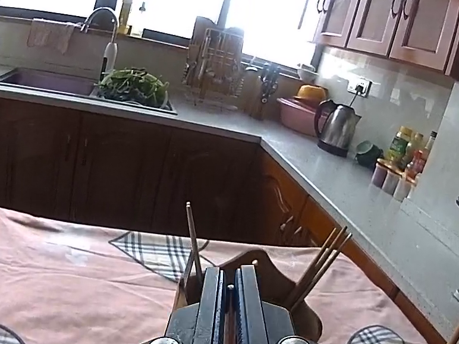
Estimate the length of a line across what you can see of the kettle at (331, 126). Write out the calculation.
Physical size ~ 18.9 cm
Edges: (314, 120), (353, 134)
Size in pixels = sqrt((353 - 314)**2 + (134 - 120)**2) = 41 px
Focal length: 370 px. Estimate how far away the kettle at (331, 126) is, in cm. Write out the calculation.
Distance = focal length * physical size / size in pixels = 370 * 18.9 / 41 = 170.6 cm
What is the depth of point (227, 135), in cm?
143.4
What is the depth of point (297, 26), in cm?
187.9
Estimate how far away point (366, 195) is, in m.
1.13
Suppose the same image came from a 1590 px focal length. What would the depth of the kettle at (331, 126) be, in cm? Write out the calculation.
Distance = focal length * physical size / size in pixels = 1590 * 18.9 / 41 = 733.0 cm
